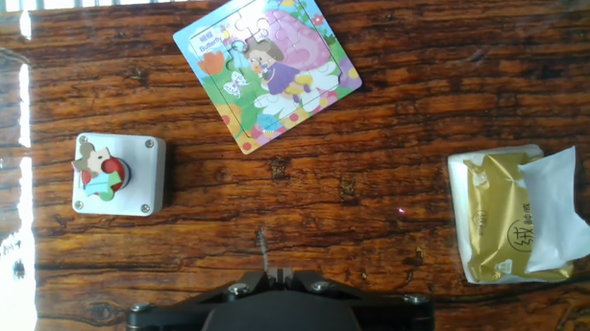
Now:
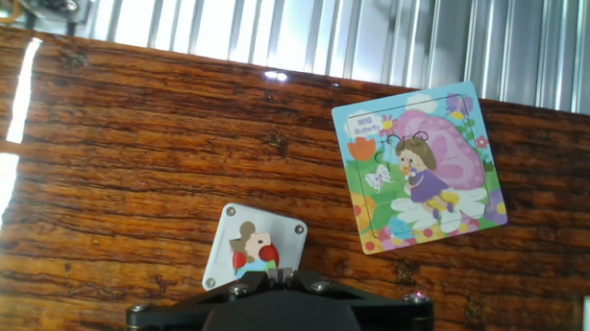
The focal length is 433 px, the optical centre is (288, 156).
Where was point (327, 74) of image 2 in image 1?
[172, 0]
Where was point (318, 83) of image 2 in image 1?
[165, 11]
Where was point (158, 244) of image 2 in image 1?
[49, 188]
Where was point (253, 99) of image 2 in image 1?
[106, 39]
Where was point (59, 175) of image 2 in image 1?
out of view
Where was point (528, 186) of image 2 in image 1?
[380, 67]
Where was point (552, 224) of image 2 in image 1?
[408, 97]
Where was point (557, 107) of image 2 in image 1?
out of view
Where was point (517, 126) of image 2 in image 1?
[362, 12]
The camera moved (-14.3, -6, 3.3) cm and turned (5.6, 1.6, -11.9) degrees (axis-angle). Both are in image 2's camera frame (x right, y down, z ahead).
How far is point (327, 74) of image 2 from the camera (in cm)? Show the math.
Match in image 1: (172, 0)
Lens distortion: small
Corrected for the turn = (172, 0) rotated by (-5.6, -1.6, 11.9) degrees = (193, 24)
Shift in x = 193 − 327 = -134 px
Pixels from centre = 193 − 288 = -95 px
Depth = (focal length × move right − pixels from centre × move ahead) / shift = (433 × (-14.3) − (-95) × 3.3) / (-134) = (-6191.9 − (-313.5)) / (-134) = -5878.4 / (-134) = 43.9 cm
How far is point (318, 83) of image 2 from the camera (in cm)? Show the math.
Match in image 1: (165, 11)
Lens distortion: small
Corrected for the turn = (165, 11) rotated by (-5.6, -1.6, 11.9) degrees = (183, 33)
Shift in x = 183 − 318 = -135 px
Pixels from centre = 183 − 288 = -105 px
Depth = (focal length × move right − pixels from centre × move ahead) / shift = (433 × (-14.3) − (-105) × 3.3) / (-135) = (-6191.9 − (-346.5)) / (-135) = -5845.4 / (-135) = 43.3 cm
